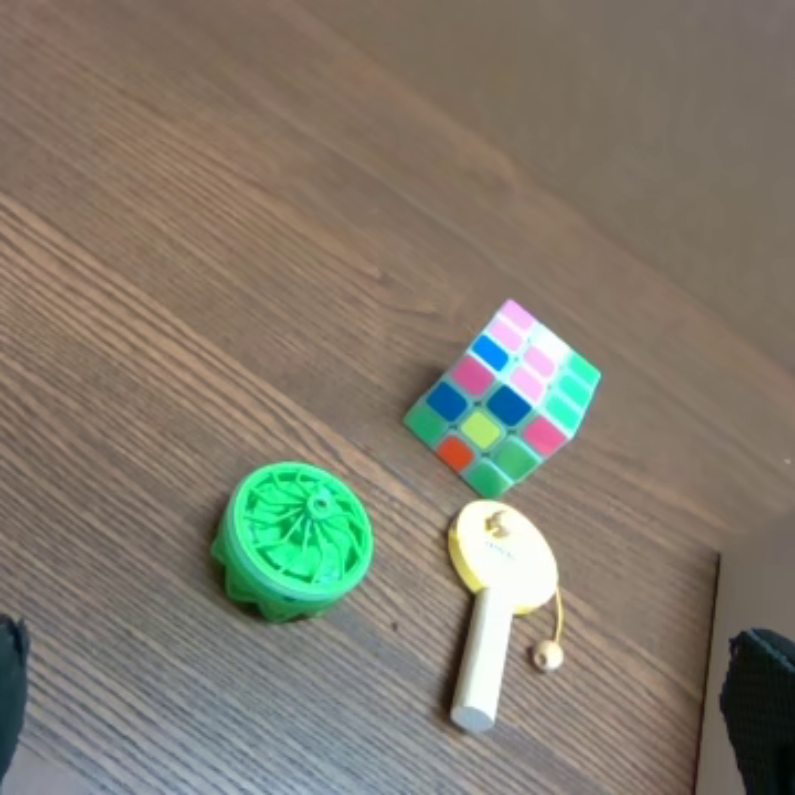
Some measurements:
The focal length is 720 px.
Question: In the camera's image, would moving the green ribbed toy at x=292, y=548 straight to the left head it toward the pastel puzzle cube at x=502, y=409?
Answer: No.

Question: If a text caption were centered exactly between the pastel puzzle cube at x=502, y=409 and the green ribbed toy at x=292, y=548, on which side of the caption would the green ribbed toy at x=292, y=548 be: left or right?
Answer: Left.

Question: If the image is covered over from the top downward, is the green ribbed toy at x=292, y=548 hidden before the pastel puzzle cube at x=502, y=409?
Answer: No.

